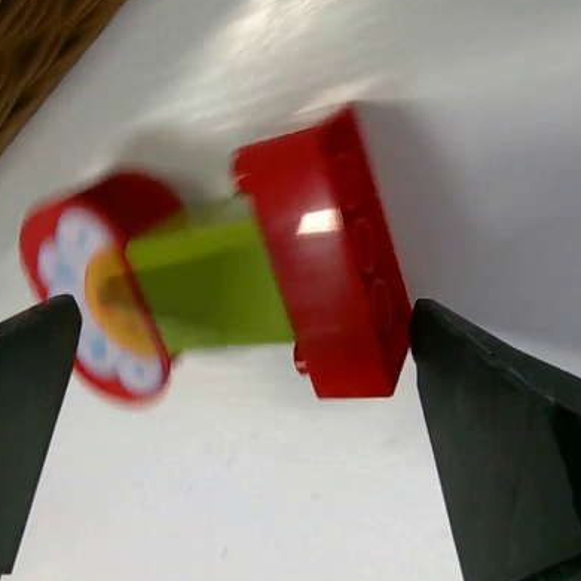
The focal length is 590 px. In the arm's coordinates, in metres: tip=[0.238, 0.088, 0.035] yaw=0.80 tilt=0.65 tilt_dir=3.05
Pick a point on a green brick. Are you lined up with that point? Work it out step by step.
Green brick: pixel (214, 278)
Where the gripper would land, going straight down: (241, 310)
Error right in the picture ≈ -0.003 m
Error up in the picture ≈ 0.012 m
Picture right, in the arm's axes = (cos(yaw), sin(yaw)) = (cos(0.80), sin(0.80)) = (0.697, 0.717)
Picture up, in the arm's axes = (-sin(yaw), cos(yaw)) = (-0.717, 0.697)
Move = error right × picture right + error up × picture up = -0.003 × (0.697, 0.717) + 0.012 × (-0.717, 0.697) = (-0.011, 0.006) m
Target = tip + move = (0.238, 0.088) + (-0.011, 0.006) = (0.227, 0.094) m
Distance to move = √((-0.011)² + 0.006²) = 0.013 m
Lined up (within 0.02 m)? 0.013 < 0.02, so yes
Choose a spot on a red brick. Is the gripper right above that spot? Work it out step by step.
Red brick: pixel (333, 256)
Where the gripper would land, going straight down: (241, 310)
Error right in the picture ≈ 0.027 m
Error up in the picture ≈ 0.024 m
Picture right, in the arm's axes = (cos(yaw), sin(yaw)) = (cos(0.80), sin(0.80)) = (0.697, 0.717)
Picture up, in the arm's axes = (-sin(yaw), cos(yaw)) = (-0.717, 0.697)
Move = error right × picture right + error up × picture up = 0.027 × (0.697, 0.717) + 0.024 × (-0.717, 0.697) = (0.002, 0.036) m
Target = tip + move = (0.238, 0.088) + (0.002, 0.036) = (0.240, 0.124) m
Distance to move = √(0.002² + 0.036²) = 0.036 m
Lined up (within 0.02 m)? 0.036 ≥ 0.02, so no
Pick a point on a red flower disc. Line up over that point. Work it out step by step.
Red flower disc: pixel (95, 287)
Where the gripper would land, going straight down: (241, 310)
Error right in the picture ≈ -0.039 m
Error up in the picture ≈ 0.003 m
Picture right, in the arm's axes = (cos(yaw), sin(yaw)) = (cos(0.80), sin(0.80)) = (0.697, 0.717)
Picture up, in the arm's axes = (-sin(yaw), cos(yaw)) = (-0.717, 0.697)
Move = error right × picture right + error up × picture up = -0.039 × (0.697, 0.717) + 0.003 × (-0.717, 0.697) = (-0.029, -0.026) m
Target = tip + move = (0.238, 0.088) + (-0.029, -0.026) = (0.209, 0.062) m
Distance to move = √((-0.029)² + (-0.026)²) = 0.039 m
Lined up to begin with (within 0.02 m)? 0.039 ≥ 0.02, so no
